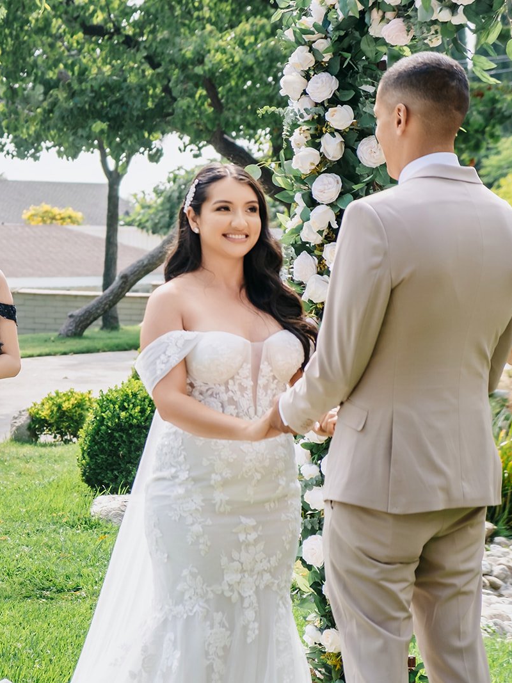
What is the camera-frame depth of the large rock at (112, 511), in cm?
876.6
